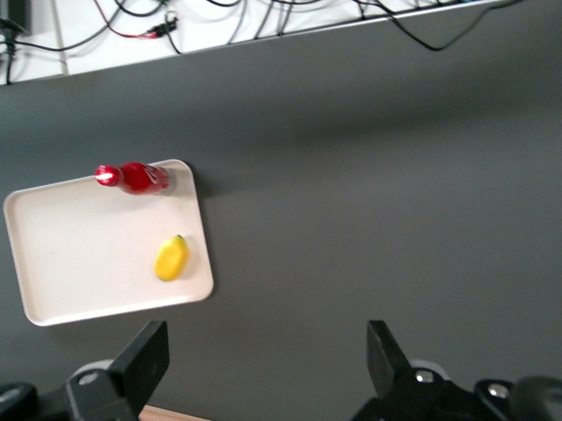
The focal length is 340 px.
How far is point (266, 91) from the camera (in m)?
0.625
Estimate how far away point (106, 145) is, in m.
0.641
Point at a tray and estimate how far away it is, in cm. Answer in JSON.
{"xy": [79, 255], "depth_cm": 64.8}
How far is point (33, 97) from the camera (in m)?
0.646
